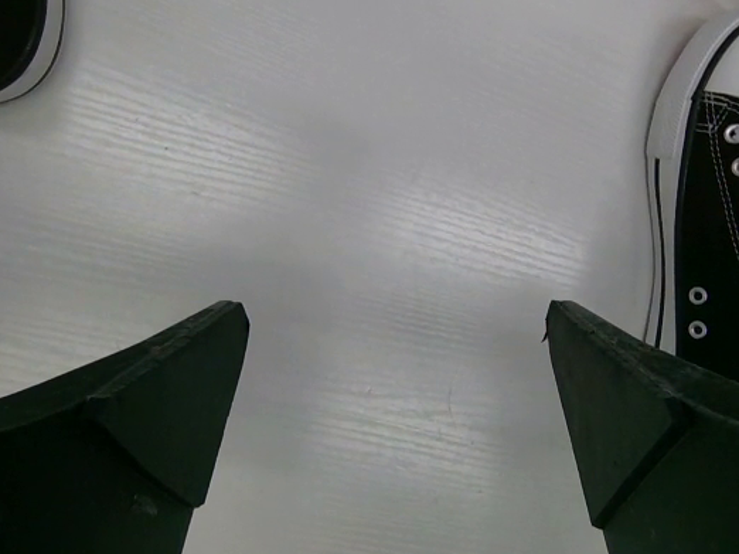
(1) To reach the sole at 43,60 from the image centre, should the gripper move towards or away from the image's left edge?
Solution: Towards
(2) To set a cup down as far from the sole at 43,60 as possible, which side of the image should it go on, left or right?
Solution: Right
